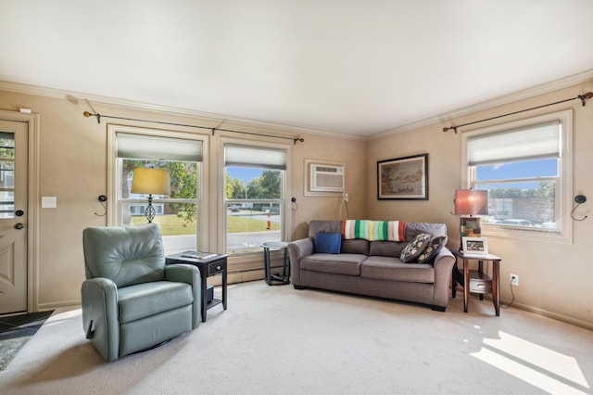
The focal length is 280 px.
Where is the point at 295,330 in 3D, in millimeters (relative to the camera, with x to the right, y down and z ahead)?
(-13, 1218, 2559)

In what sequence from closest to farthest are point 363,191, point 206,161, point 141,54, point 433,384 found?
point 433,384 → point 141,54 → point 206,161 → point 363,191

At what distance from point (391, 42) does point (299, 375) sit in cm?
250

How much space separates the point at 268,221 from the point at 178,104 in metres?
2.07

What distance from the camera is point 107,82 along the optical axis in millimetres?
2863

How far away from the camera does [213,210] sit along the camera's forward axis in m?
3.87

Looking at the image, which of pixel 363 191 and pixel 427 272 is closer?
pixel 427 272

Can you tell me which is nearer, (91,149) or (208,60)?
(208,60)

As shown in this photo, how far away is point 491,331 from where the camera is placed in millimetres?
2543

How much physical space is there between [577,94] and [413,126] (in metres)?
1.84

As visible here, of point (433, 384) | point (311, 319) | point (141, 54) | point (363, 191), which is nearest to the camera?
point (433, 384)

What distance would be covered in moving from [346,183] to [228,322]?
311cm

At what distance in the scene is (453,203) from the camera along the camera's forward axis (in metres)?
3.77

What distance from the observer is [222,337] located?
2.44 m

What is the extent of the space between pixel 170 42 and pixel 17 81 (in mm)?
2004

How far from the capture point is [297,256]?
377 centimetres

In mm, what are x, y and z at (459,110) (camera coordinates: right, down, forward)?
(2123, -1131, 3646)

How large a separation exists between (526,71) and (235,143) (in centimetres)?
337

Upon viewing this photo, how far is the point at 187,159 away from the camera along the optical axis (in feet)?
12.2

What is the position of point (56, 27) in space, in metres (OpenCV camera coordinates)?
(-1.68, -1.19, 1.95)

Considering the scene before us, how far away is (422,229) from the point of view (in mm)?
3729

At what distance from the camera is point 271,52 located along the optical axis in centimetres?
228

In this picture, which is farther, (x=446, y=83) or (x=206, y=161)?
(x=206, y=161)
